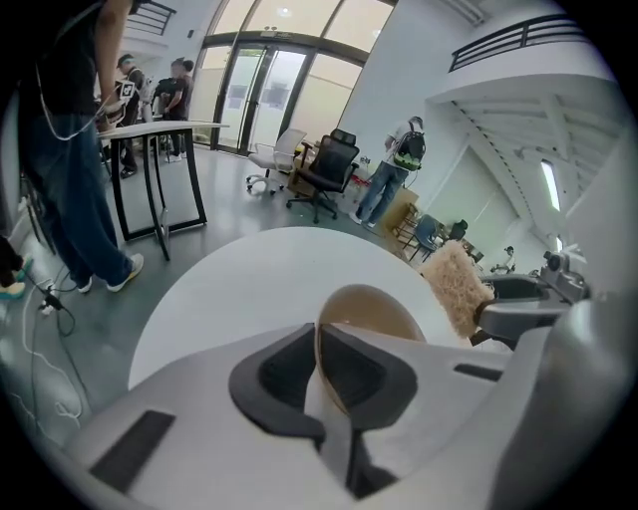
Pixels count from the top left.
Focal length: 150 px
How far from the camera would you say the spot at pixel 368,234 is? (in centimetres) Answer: Approximately 198.8 centimetres.
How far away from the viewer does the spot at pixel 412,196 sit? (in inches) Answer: It's roughly 103.9 inches from the lens.
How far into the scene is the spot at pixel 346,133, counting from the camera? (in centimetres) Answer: 164.4 centimetres, roughly.
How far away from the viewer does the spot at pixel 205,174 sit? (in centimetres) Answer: Maybe 165.3 centimetres.
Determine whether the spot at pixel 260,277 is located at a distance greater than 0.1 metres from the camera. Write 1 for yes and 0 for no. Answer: 1
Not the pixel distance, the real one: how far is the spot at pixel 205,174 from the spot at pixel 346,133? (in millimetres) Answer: Straight line: 1980 millimetres.
